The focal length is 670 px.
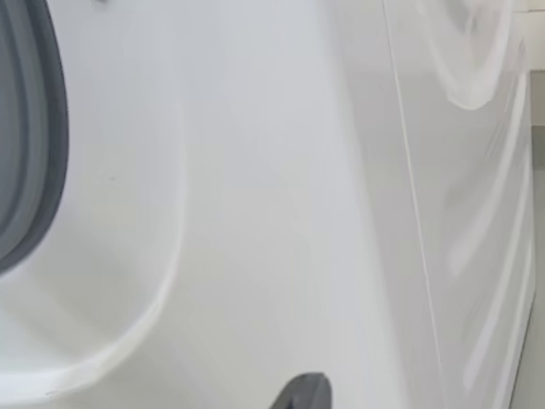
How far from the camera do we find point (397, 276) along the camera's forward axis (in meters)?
0.274

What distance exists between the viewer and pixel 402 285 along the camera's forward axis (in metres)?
0.280

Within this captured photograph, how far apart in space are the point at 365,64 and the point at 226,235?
0.088 metres

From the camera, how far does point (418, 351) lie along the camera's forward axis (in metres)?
0.300

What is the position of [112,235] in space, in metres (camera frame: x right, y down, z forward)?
(-0.070, 0.015, 0.330)

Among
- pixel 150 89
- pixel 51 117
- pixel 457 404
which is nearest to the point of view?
pixel 150 89

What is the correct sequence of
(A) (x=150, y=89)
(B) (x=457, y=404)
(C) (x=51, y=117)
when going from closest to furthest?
1. (A) (x=150, y=89)
2. (C) (x=51, y=117)
3. (B) (x=457, y=404)

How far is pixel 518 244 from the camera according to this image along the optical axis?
0.554 metres

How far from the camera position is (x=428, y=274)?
12.19 inches

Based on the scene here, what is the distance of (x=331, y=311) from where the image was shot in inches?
10.83

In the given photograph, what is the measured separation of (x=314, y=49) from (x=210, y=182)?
0.234 feet

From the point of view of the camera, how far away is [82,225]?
33.7 centimetres

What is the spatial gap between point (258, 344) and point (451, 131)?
0.469 feet

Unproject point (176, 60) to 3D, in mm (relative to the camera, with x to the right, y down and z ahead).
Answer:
(-30, -48, 246)

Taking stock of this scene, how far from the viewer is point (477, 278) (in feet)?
1.342

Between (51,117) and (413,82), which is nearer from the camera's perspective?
(413,82)

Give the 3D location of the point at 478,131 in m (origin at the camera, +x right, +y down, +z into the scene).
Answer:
(0.121, -0.044, 0.391)

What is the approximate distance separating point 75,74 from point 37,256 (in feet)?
0.364

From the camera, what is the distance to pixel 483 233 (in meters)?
0.419

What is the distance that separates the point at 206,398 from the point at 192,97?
0.162m

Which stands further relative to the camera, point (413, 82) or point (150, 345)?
point (150, 345)

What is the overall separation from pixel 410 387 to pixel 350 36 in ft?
0.516
